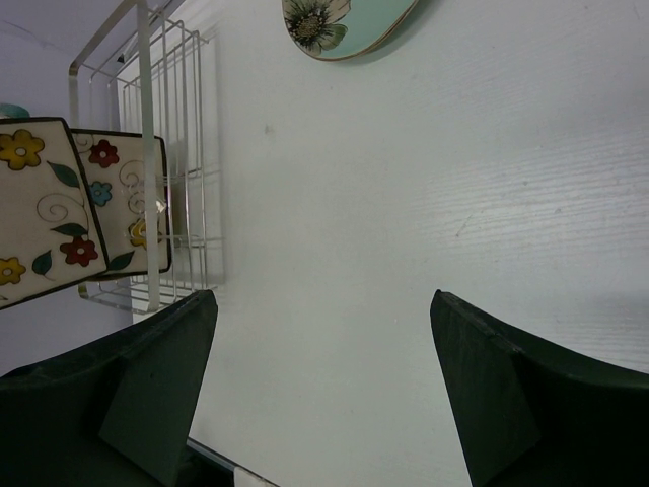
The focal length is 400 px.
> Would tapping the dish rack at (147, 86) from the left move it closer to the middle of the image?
yes
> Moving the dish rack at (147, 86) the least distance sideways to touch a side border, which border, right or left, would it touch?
left
